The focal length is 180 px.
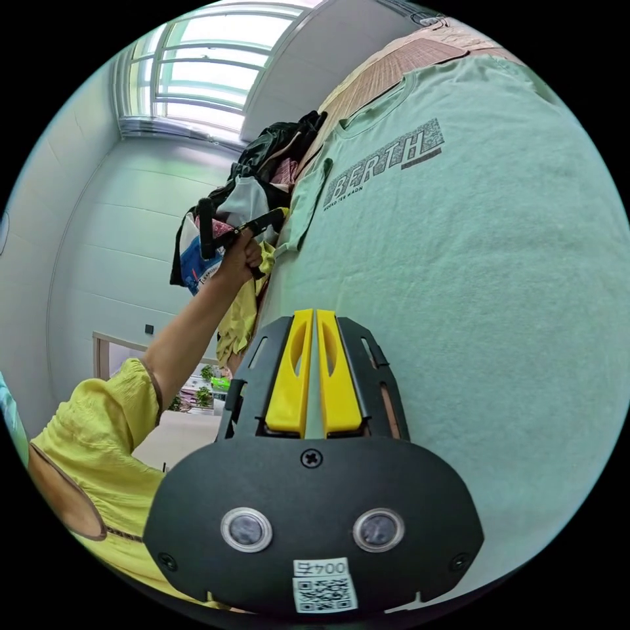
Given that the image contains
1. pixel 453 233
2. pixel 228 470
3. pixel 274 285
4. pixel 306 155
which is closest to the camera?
pixel 228 470

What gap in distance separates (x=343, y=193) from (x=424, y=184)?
158 mm

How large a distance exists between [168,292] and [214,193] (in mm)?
1630

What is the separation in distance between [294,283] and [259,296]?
9.86 inches

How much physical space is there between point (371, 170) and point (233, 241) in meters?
0.287

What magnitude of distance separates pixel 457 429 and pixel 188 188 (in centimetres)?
285.1

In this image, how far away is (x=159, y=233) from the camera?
1550 mm

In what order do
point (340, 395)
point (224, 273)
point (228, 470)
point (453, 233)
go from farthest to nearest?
point (224, 273), point (453, 233), point (340, 395), point (228, 470)

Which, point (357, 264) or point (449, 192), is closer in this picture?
point (449, 192)

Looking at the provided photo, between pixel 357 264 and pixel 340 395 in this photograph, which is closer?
pixel 340 395

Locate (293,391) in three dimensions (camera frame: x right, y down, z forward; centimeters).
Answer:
(-0.8, 2.9, 7.1)

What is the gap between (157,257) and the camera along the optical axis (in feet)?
5.204

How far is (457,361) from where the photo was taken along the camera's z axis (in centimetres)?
8.8

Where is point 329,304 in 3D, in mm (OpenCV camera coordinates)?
(19, -19, 218)

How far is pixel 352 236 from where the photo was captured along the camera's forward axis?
210mm

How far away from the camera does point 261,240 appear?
1.845 ft

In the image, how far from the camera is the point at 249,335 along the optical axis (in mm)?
531

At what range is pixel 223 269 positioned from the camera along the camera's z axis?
33.9cm

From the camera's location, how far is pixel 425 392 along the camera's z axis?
10.1cm

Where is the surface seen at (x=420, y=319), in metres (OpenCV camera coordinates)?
(0.075, -0.001, 0.118)

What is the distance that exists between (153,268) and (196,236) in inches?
68.83

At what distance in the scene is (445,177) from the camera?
106 millimetres

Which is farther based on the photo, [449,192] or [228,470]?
[449,192]
